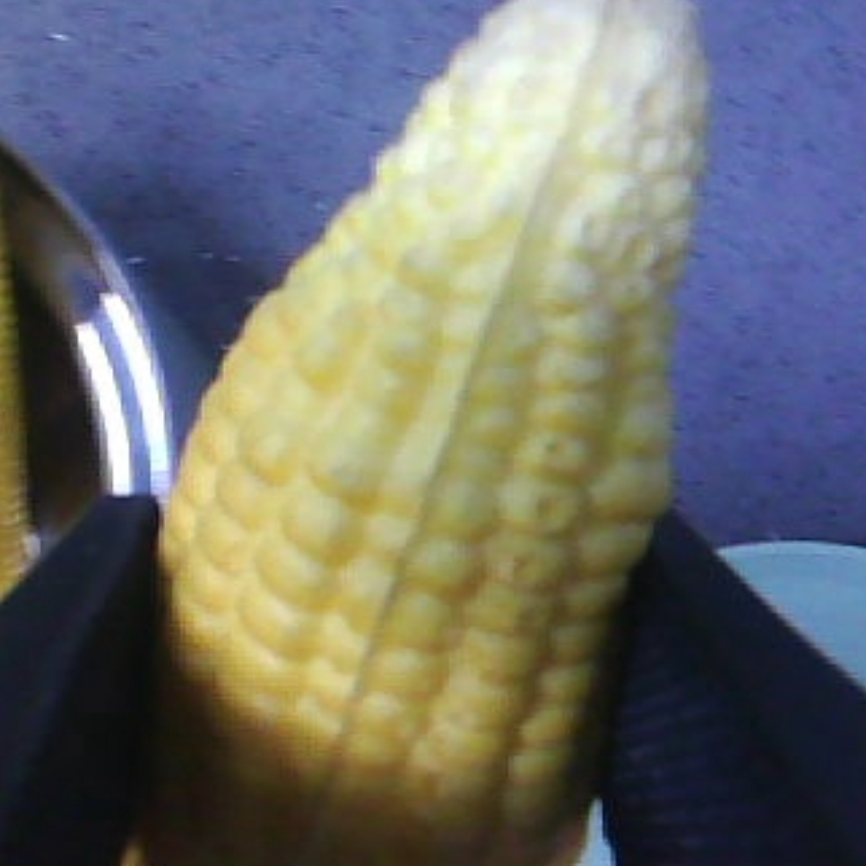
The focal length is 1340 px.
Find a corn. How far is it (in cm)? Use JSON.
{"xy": [423, 485], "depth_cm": 9.4}
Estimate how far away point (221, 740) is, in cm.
8.3
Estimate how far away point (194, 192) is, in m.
0.462
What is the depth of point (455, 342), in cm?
9.4
